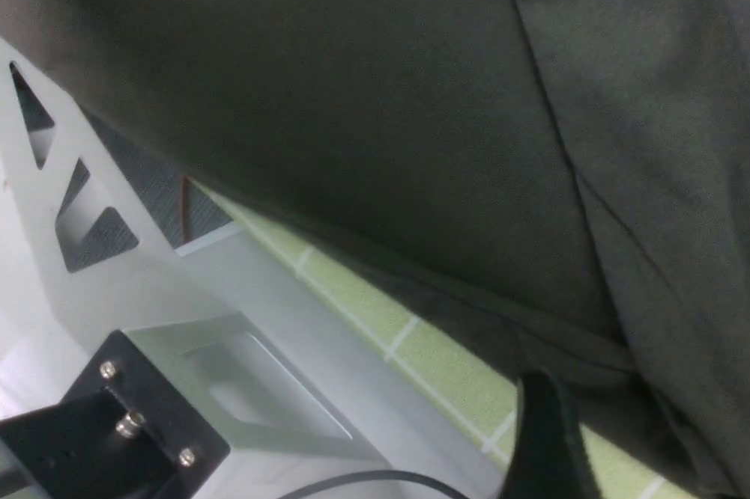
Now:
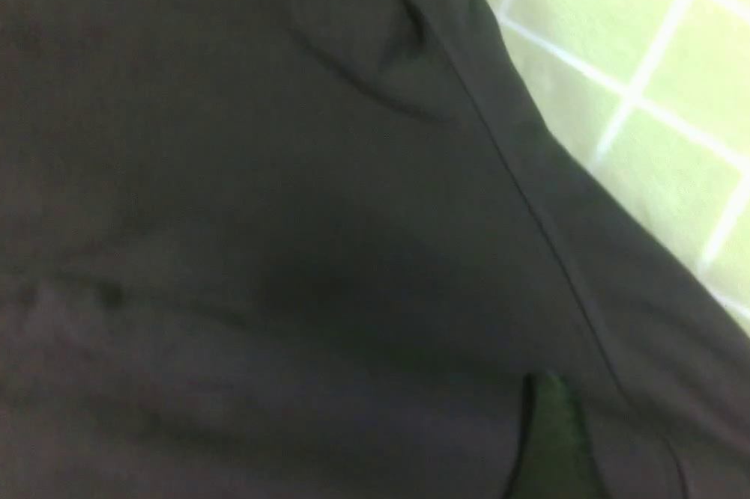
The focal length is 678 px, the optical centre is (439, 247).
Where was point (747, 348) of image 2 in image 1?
out of view
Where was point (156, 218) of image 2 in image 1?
out of view
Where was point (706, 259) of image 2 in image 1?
out of view
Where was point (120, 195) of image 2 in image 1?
out of view
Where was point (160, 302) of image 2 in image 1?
out of view
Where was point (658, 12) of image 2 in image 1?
out of view
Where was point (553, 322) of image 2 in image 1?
out of view
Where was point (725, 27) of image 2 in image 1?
out of view
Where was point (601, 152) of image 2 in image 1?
out of view
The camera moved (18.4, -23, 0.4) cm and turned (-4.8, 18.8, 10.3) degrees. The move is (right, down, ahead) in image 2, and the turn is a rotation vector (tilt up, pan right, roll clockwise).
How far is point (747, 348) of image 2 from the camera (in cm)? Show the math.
Match in image 1: out of view, so can't triangulate
Depth by eye: about 21.8 cm
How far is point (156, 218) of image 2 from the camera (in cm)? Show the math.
Match in image 1: out of view, so can't triangulate
Depth by eye: about 20.5 cm
